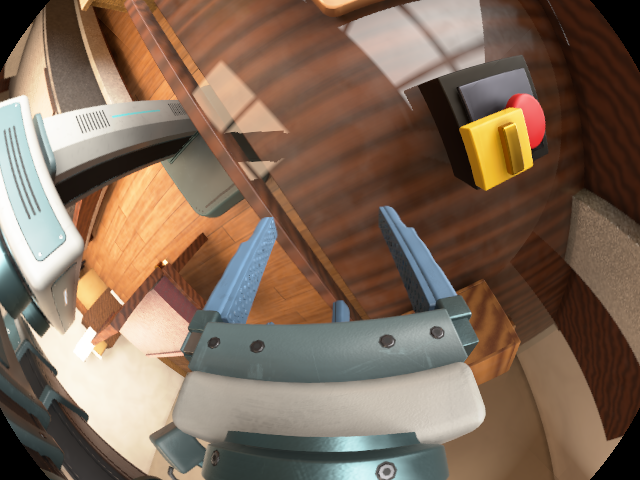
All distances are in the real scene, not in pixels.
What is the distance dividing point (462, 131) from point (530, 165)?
7.2cm

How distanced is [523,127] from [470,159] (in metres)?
0.057

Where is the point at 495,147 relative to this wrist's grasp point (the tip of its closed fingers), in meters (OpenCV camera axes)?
(0.121, -0.052, -0.057)

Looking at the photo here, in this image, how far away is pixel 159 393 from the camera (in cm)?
225.0

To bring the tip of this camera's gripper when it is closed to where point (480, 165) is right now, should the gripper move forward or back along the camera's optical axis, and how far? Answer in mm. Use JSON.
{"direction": "back", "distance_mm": 47}

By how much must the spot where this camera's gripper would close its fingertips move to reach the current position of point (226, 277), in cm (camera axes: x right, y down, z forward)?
(-5.3, 3.4, -6.4)

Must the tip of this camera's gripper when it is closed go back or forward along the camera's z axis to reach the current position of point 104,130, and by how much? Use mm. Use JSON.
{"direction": "forward", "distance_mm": 126}

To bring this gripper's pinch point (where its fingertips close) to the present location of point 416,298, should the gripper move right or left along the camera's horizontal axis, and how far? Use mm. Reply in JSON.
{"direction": "right", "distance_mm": 38}

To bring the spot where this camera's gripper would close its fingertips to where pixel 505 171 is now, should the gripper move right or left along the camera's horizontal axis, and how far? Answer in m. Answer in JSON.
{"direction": "right", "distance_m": 0.137}

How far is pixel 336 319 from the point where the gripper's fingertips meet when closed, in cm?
9.1

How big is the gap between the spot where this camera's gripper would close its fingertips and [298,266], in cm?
18.6

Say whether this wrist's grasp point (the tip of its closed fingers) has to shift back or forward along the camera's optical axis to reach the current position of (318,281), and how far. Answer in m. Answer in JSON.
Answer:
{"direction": "forward", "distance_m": 0.186}

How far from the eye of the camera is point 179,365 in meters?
2.814

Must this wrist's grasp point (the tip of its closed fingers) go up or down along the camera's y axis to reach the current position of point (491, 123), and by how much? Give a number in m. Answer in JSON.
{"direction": "up", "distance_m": 0.067}

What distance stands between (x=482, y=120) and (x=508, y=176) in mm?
48

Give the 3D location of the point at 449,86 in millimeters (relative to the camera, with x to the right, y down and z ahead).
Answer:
(125, -148, 147)

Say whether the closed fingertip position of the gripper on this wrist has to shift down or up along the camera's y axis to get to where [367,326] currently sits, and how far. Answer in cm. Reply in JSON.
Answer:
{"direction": "down", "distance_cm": 4.0}

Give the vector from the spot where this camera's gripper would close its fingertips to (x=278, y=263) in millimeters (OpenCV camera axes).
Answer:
(-272, 166, 1209)

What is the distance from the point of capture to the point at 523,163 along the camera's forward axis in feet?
0.344

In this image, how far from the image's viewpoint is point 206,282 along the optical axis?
1.549 m
